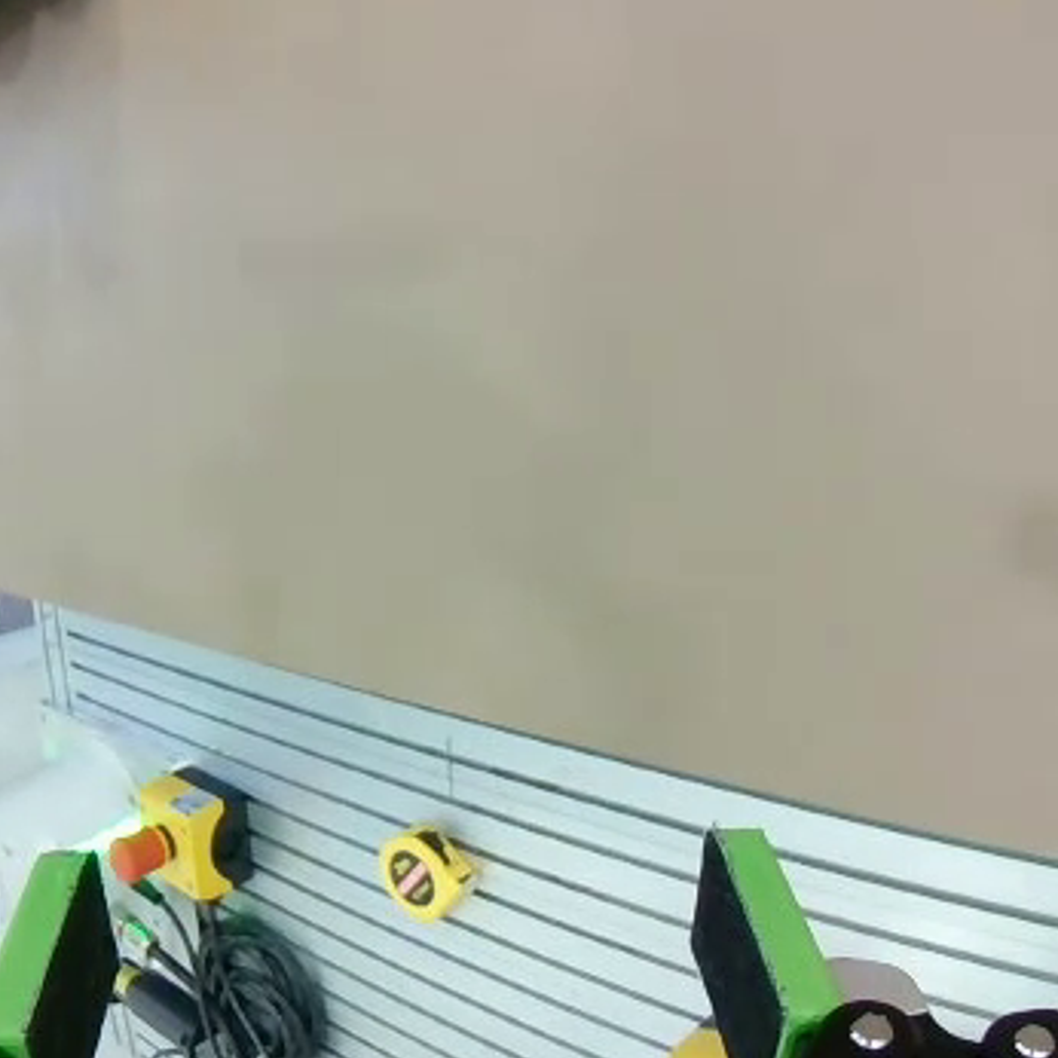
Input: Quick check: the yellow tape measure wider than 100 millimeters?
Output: No.
